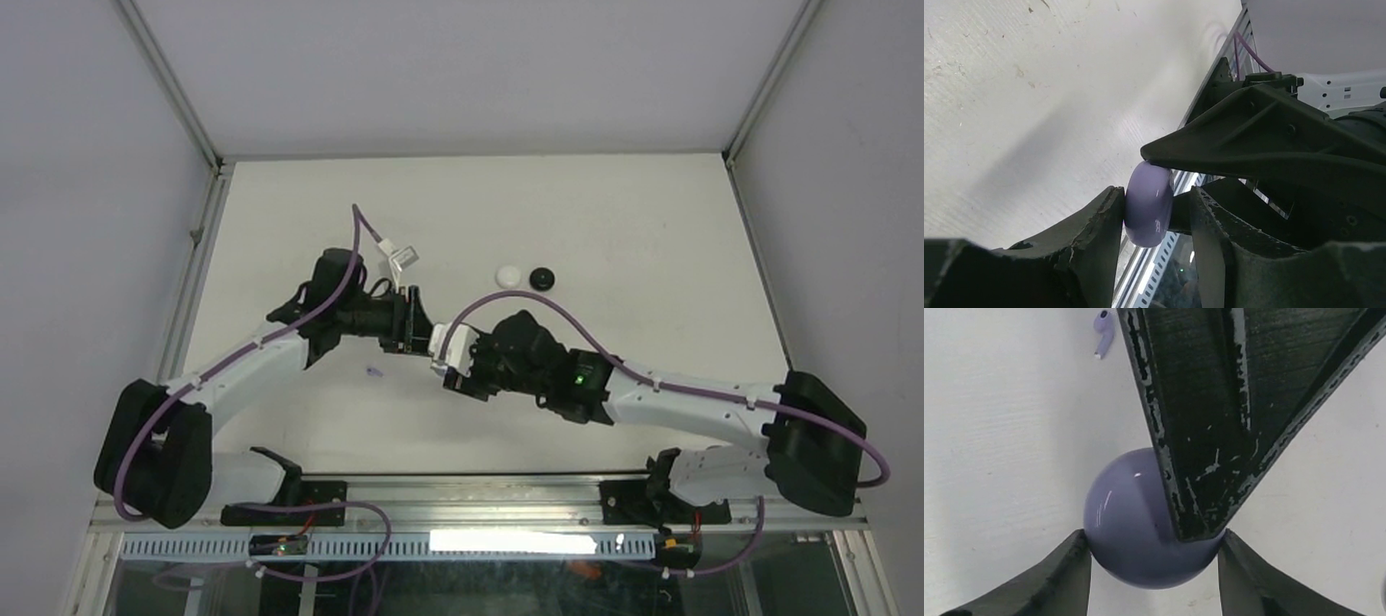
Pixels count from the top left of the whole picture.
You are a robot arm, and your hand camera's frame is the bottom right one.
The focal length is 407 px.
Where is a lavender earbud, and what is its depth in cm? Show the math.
Pixel: (1103, 332)
Edges: (1103, 310), (1103, 356)
Apparent size = 356 - 310 = 46 px
True size ≈ 3.1 cm
Depth = focal length * true size / apparent size = 407 * 3.1 / 46 = 27.4 cm
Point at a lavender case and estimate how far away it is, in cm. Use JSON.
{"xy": [1139, 541], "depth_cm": 13.1}
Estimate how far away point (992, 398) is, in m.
0.258
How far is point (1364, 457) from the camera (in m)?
0.341
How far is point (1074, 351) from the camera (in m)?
0.279
